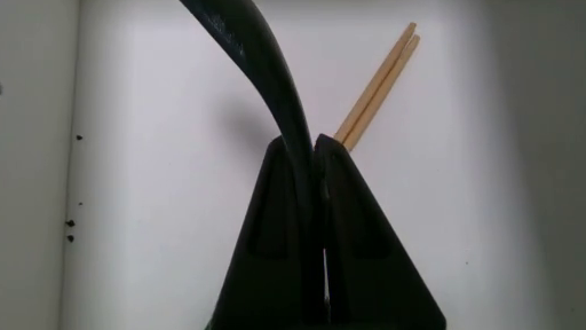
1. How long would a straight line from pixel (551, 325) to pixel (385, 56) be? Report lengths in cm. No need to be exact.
15 centimetres
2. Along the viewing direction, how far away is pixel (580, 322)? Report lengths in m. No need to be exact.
0.18 metres
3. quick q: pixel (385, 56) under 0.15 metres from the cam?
nope
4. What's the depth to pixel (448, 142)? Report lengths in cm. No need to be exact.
18 centimetres
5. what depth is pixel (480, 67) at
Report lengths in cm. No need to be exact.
19 centimetres
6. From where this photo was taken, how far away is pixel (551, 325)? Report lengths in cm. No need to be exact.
18 centimetres
